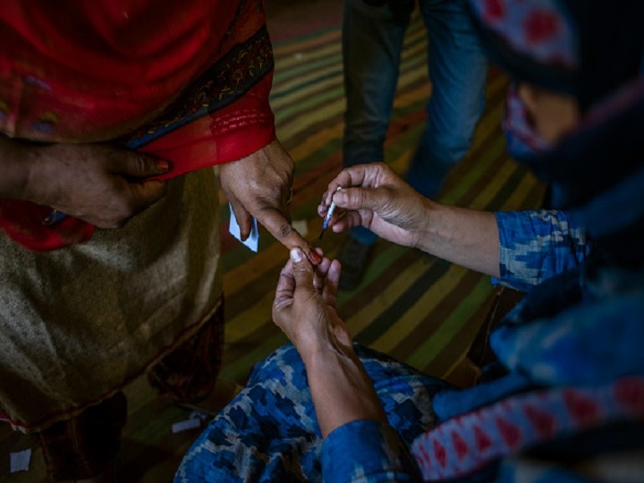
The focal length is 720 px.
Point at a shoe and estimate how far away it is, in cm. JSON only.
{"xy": [353, 263], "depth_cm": 181.7}
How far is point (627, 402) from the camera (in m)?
0.633
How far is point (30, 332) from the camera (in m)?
1.048
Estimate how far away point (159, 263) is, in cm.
118.0
